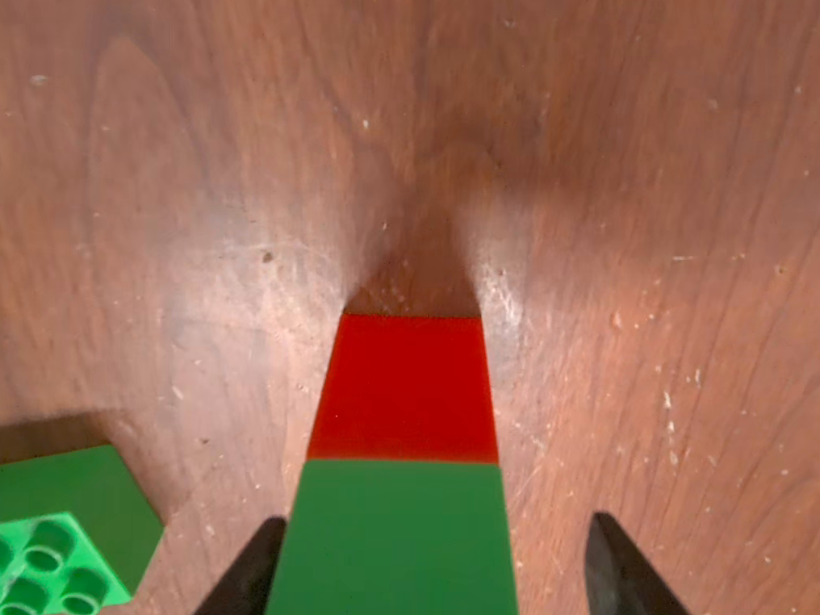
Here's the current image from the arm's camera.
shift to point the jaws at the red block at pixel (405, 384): Left 1 cm; up 2 cm
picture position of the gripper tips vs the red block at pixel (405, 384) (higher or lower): Lower
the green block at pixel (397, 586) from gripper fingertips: 3 cm
